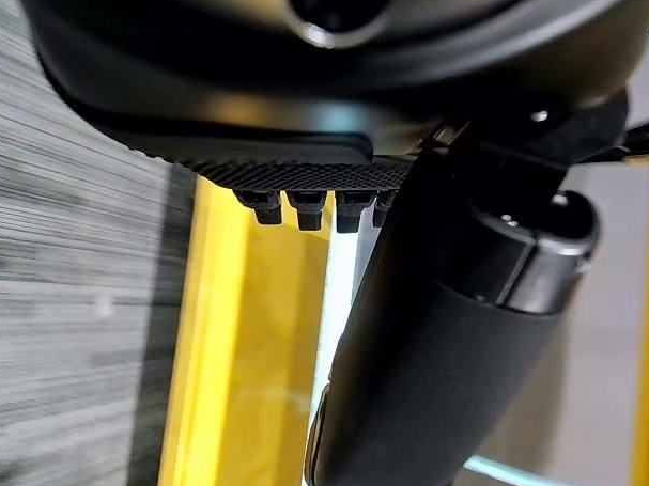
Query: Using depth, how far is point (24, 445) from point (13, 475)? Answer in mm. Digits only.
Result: 53
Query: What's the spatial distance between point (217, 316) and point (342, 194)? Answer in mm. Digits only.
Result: 587
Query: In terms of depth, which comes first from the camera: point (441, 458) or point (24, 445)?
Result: point (441, 458)
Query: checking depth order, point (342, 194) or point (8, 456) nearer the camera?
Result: point (342, 194)
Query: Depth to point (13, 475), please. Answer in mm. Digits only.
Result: 551
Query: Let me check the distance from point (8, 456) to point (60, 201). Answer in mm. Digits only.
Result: 453
